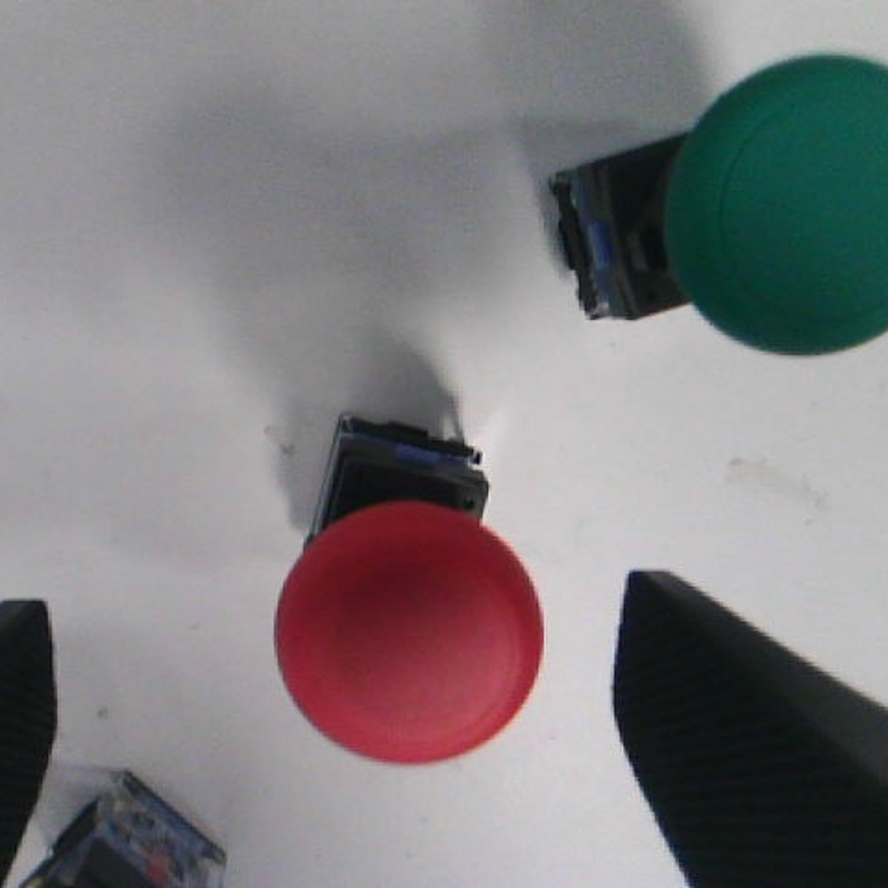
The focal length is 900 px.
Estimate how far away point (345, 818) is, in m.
0.23
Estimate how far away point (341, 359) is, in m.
0.21
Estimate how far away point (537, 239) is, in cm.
20.1
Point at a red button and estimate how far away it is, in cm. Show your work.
Position in the image: (409, 624)
Edges: (315, 540), (501, 726)
Size in pixels = √((501 − 315)² + (726 − 540)²) = 263 px
True size ≈ 3.9 cm
Depth = focal length × true size ÷ size in pixels = 900 × 3.9 ÷ 263 = 13.3 cm
